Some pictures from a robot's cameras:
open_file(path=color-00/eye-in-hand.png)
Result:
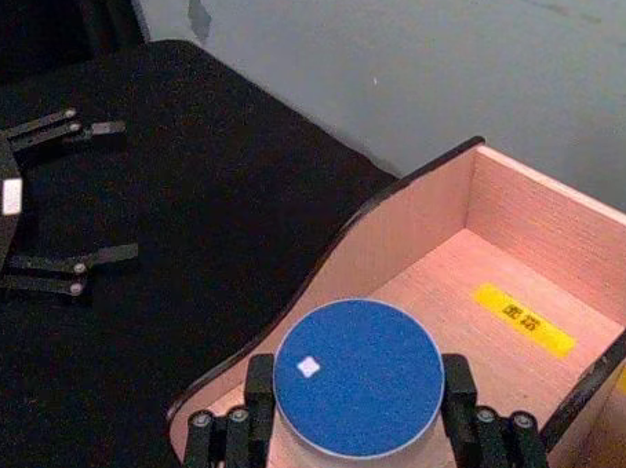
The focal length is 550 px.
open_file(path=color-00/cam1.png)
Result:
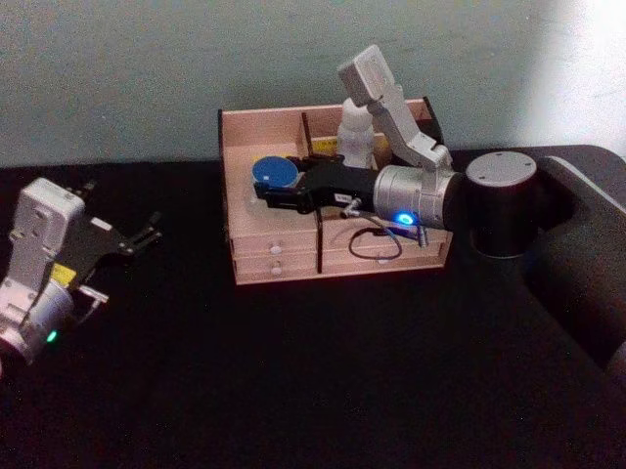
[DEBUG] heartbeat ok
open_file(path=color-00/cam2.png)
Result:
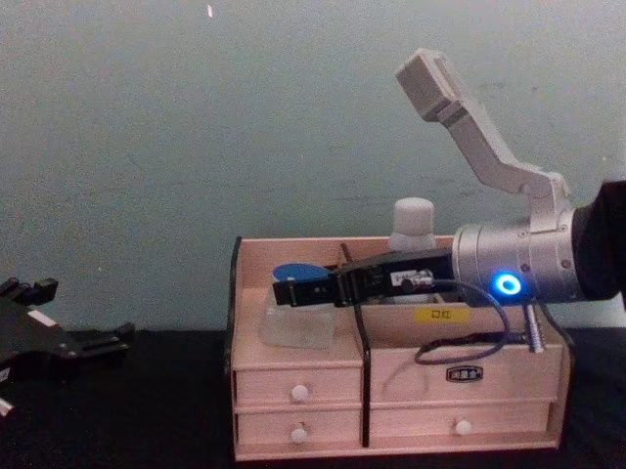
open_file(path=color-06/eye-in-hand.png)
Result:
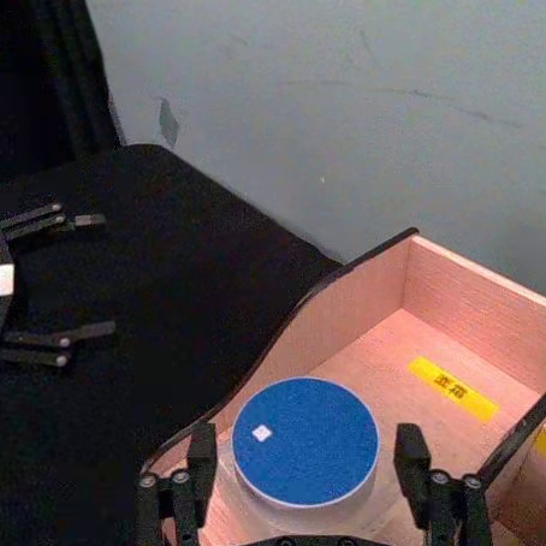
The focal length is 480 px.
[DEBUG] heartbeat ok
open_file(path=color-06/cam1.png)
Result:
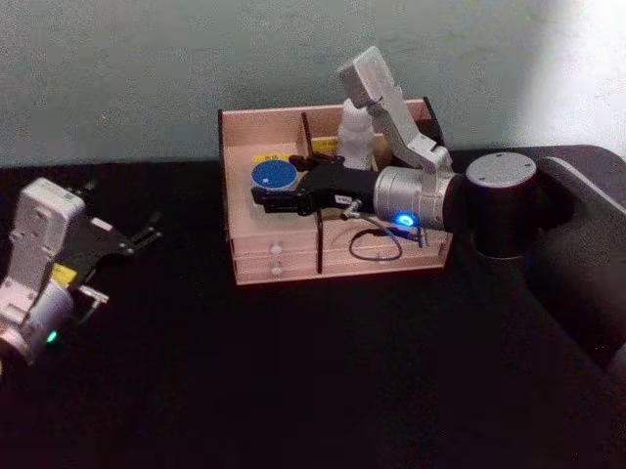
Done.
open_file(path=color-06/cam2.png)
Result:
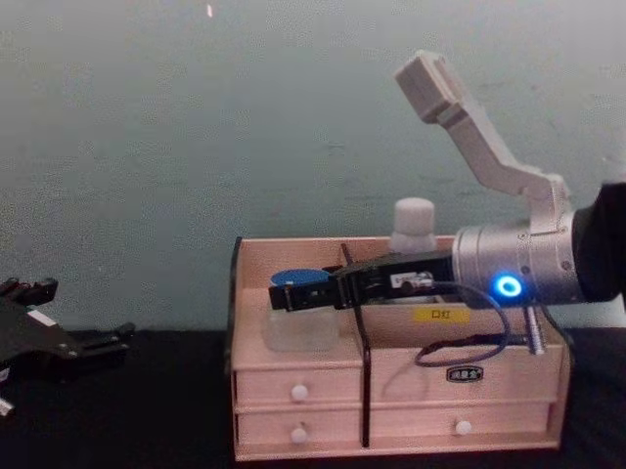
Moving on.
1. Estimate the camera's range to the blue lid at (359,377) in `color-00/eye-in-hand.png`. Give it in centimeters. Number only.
14.8
